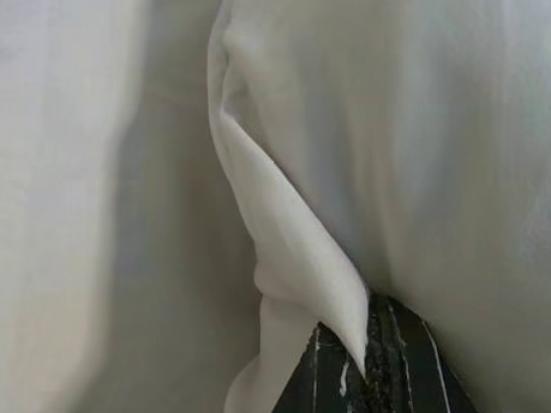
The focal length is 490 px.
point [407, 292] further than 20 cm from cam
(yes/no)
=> No
